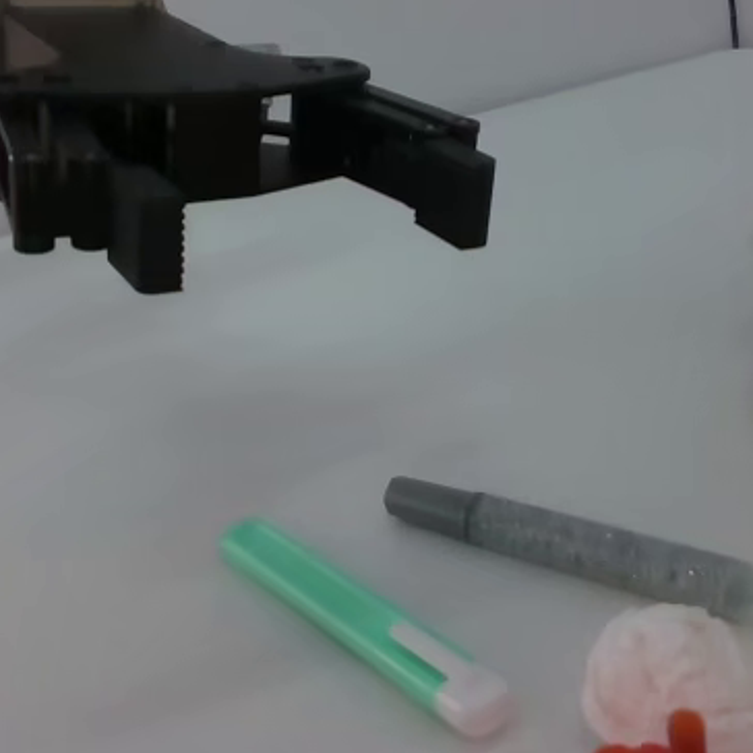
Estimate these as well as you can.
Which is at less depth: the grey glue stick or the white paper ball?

That's the white paper ball.

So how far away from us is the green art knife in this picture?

The camera is 32 centimetres from the green art knife.

